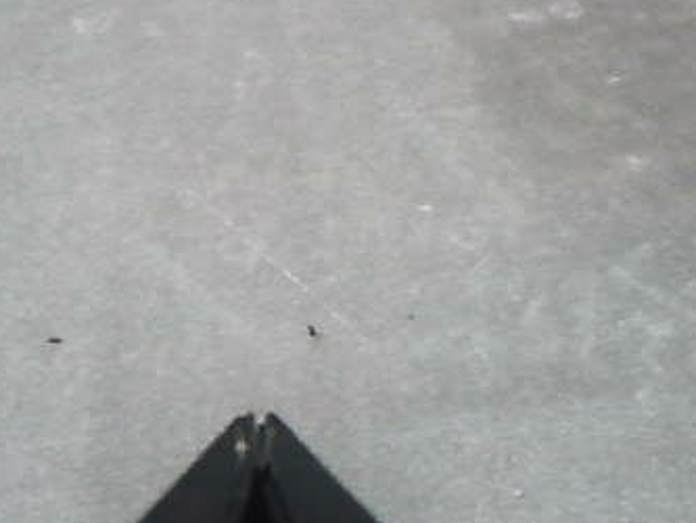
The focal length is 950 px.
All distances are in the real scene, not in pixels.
Between the spot at column 233, row 390 and the spot at column 1, row 224, the distance is 10.6 centimeters.
The depth of the spot at column 569, row 413 is 24.7 centimeters.
Looking through the camera, the spot at column 1, row 224 is about 29.8 centimeters away.
When the spot at column 55, row 176 and the spot at column 233, row 390 are compared by distance to the camera, the closer is the spot at column 233, row 390.
The spot at column 360, row 164 has a depth from the camera of 32.7 centimeters.
distance from the spot at column 124, row 212 to the spot at column 437, row 379 is roughly 11.8 centimeters
The estimated depth of the spot at column 124, row 212 from the camera is 30.4 centimeters.
